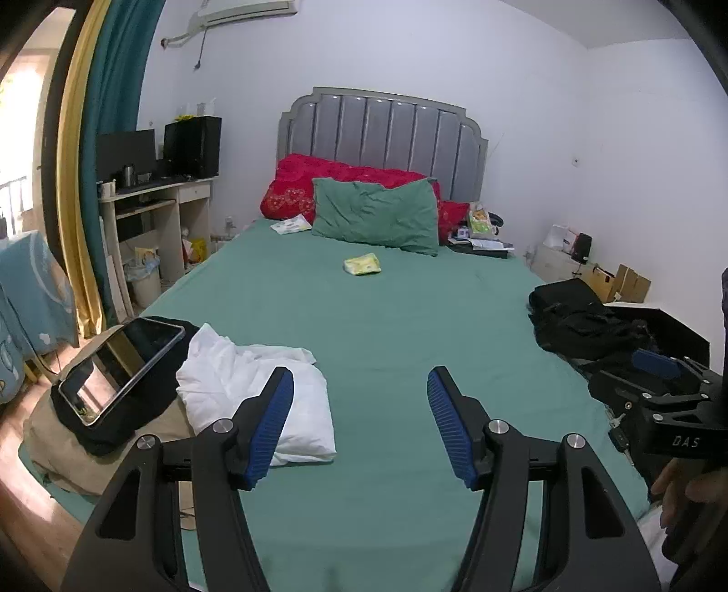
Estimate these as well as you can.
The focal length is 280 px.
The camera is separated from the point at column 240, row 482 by 6.1 centimetres.
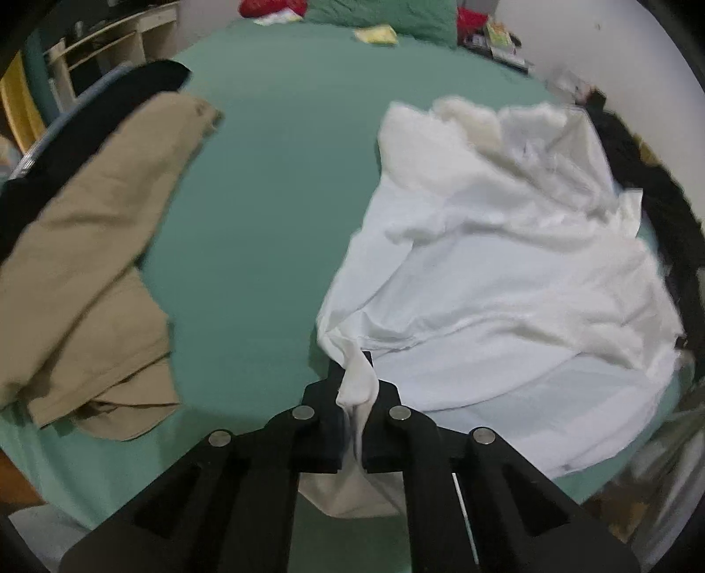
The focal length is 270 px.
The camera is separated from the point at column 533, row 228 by 18.3 centimetres.
